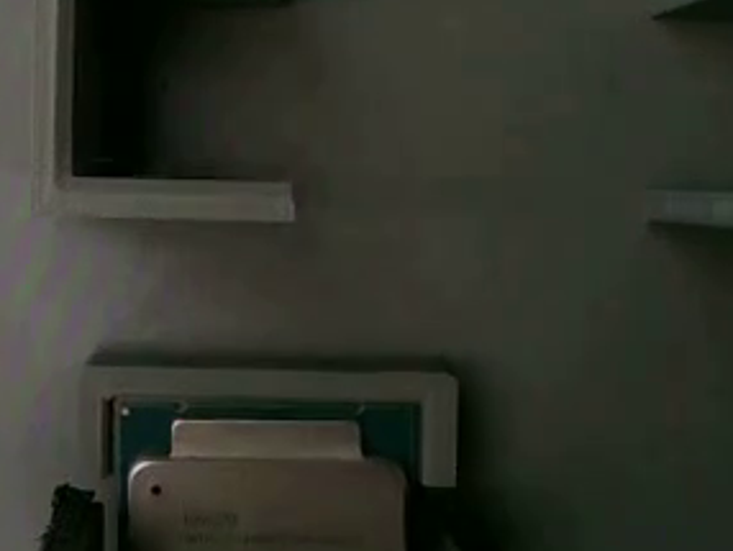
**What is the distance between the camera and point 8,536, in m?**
around 0.162 meters

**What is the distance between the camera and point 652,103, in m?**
around 0.171 meters

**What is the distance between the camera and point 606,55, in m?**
around 0.169 meters

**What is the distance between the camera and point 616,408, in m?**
around 0.176 meters

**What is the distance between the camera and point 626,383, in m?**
around 0.176 meters

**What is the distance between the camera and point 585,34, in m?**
around 0.169 meters

